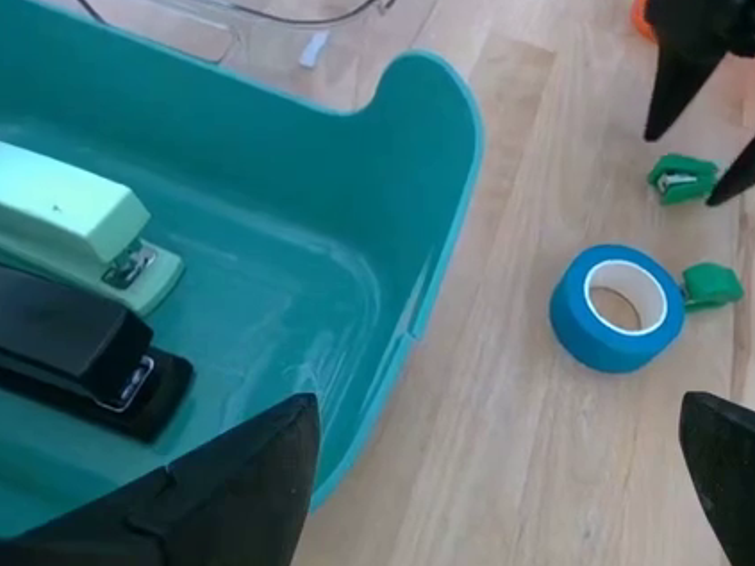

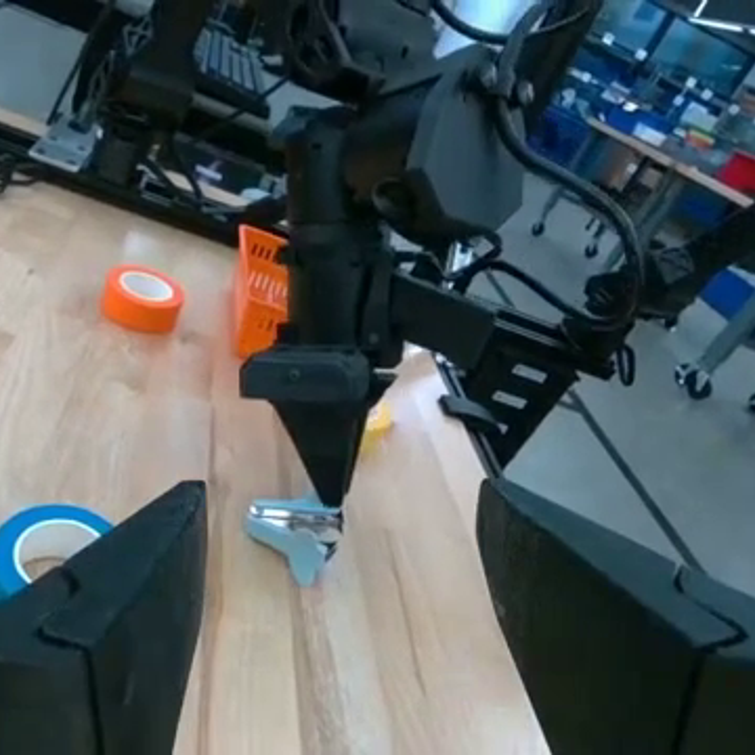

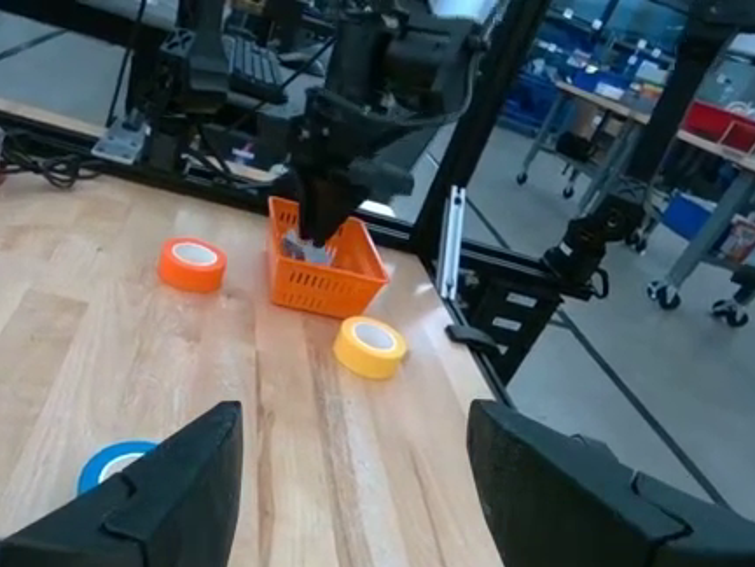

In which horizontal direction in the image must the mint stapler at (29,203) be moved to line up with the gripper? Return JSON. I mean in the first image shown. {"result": "right"}
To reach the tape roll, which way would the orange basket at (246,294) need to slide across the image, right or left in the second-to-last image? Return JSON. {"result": "left"}
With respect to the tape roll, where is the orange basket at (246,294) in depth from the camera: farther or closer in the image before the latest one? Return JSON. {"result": "farther"}
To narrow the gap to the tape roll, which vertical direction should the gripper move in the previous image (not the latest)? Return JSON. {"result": "down"}
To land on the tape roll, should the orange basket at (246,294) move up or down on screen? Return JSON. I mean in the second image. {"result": "down"}
